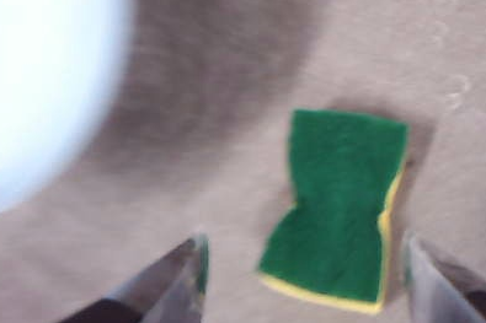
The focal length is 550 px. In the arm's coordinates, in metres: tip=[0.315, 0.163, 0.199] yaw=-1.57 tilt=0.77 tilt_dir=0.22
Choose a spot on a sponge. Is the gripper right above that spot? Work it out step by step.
Sponge: pixel (337, 206)
Spot straight below the gripper: (368, 309)
Offset right in the picture: about -0.014 m
Offset up in the picture: about 0.051 m
Picture right, in the arm's axes = (cos(yaw), sin(yaw)) = (cos(-1.57), sin(-1.57)) = (0.001, -1.000)
Picture up, in the arm's axes = (-sin(yaw), cos(yaw)) = (1.000, 0.001)
Move = offset right * picture right + offset up * picture up = -0.014 * (0.001, -1.000) + 0.051 * (1.000, 0.001) = (0.051, 0.014) m
Target = tip + move = (0.315, 0.163) + (0.051, 0.014) = (0.366, 0.177) m
Distance to move = sqrt(0.051^2 + 0.014^2) = 0.053 m
Lined up (within 0.02 m)? 0.053 >= 0.02, so no
